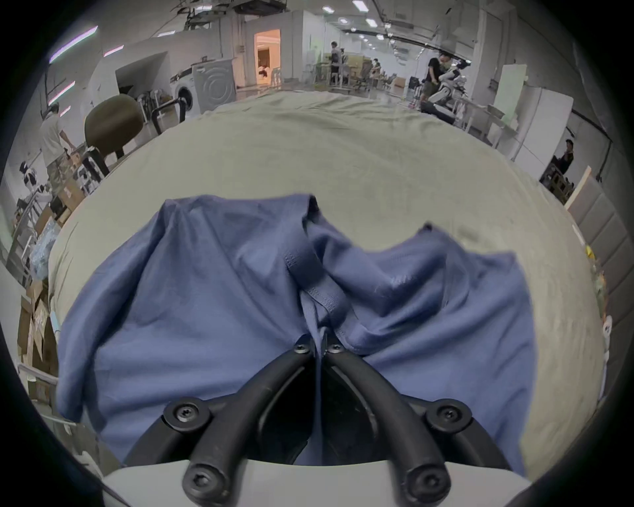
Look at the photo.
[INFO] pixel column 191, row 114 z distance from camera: 130 cm
